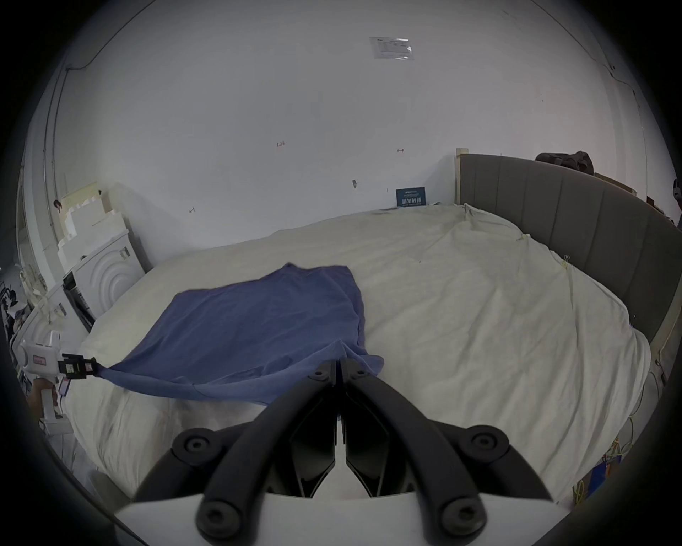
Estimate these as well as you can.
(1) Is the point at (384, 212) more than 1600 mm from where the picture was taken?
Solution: no
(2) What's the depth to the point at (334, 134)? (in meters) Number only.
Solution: 0.864
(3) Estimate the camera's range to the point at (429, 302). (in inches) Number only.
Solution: 15.8
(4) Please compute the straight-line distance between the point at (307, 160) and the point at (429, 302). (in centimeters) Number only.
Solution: 89.8
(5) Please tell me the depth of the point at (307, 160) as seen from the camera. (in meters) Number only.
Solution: 0.923
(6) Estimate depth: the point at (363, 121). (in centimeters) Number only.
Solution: 83.4
